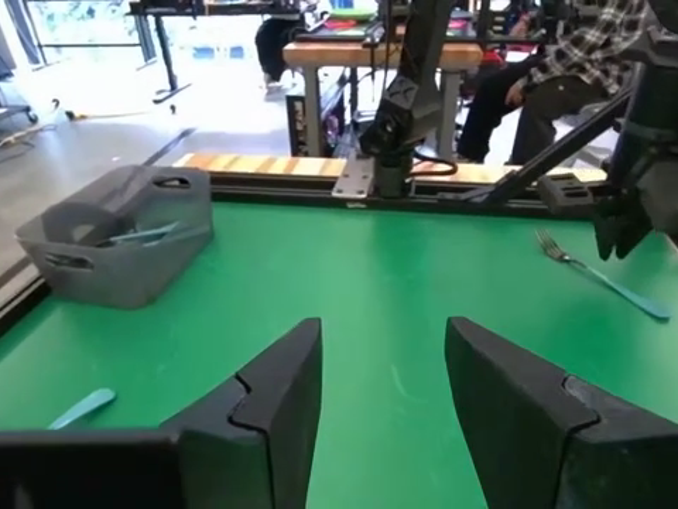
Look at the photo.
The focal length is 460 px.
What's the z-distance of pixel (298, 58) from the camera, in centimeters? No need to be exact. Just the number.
187
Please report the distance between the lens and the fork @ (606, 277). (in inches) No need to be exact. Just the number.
20
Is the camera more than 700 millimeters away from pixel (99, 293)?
no
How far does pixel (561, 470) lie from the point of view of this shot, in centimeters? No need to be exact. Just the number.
6
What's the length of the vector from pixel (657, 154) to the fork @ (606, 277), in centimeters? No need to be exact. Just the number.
16
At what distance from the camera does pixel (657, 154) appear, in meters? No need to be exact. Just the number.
0.39
